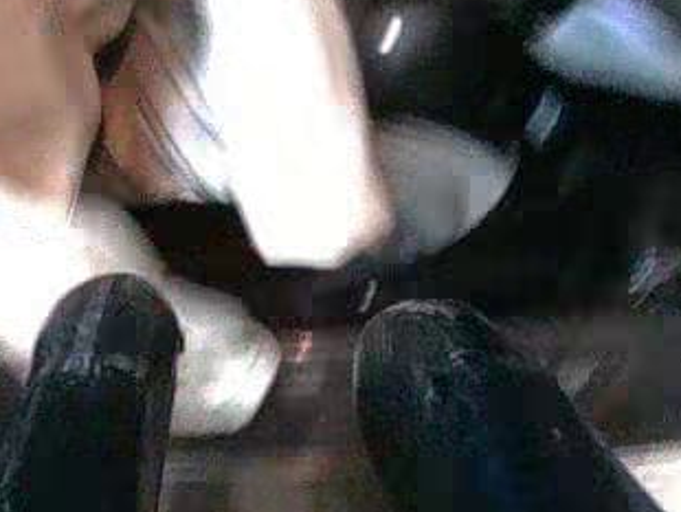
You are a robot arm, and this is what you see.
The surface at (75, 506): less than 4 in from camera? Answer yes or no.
yes
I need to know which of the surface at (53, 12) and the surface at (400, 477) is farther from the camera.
The farther one is the surface at (53, 12).
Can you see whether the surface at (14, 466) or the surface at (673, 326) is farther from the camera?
Probably the surface at (673, 326).
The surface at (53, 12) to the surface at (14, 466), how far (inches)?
That's roughly 11.1 in.
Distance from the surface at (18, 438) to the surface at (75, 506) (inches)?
0.4 in
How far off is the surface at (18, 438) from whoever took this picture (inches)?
Roughly 2.7 in.
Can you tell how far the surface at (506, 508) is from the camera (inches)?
About 2.7 in.
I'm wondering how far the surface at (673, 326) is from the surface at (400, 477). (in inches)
Best guess: 9.6 in.
